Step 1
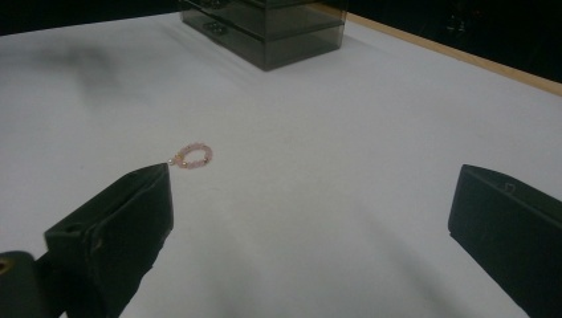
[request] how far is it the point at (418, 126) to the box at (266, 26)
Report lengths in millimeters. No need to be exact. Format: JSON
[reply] {"answer_mm": 185}
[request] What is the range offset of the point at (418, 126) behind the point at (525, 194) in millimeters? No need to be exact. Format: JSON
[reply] {"answer_mm": 196}
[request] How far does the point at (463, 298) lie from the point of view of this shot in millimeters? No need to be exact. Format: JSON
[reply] {"answer_mm": 149}
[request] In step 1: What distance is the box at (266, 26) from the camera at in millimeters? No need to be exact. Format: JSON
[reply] {"answer_mm": 304}
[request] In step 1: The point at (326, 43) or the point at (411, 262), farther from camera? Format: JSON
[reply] {"answer": "point at (326, 43)"}
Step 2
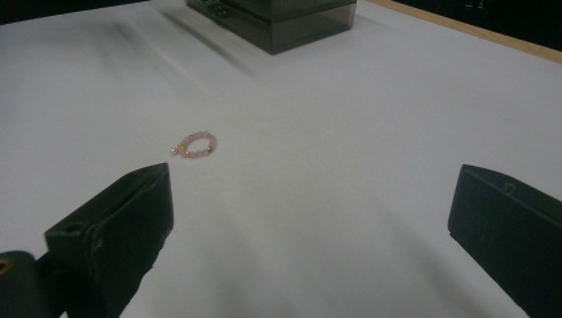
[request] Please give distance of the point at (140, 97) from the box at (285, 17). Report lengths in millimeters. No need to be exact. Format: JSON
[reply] {"answer_mm": 168}
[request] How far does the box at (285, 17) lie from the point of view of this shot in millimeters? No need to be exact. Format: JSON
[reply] {"answer_mm": 305}
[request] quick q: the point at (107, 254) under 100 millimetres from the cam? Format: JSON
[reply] {"answer": true}
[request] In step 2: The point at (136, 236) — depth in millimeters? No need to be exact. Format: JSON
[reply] {"answer_mm": 70}
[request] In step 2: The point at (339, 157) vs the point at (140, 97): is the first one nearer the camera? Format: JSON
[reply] {"answer": true}
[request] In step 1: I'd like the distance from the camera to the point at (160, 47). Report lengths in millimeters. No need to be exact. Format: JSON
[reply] {"answer_mm": 389}
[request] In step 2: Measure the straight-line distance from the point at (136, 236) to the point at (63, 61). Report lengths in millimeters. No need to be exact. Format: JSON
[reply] {"answer_mm": 352}
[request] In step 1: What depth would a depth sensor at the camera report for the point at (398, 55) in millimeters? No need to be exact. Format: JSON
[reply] {"answer_mm": 389}
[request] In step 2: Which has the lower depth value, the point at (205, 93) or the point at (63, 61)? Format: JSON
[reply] {"answer": "point at (205, 93)"}
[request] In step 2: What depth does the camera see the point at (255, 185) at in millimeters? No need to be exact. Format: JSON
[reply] {"answer_mm": 188}
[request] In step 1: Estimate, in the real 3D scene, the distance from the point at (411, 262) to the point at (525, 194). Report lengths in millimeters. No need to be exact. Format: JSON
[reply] {"answer_mm": 108}
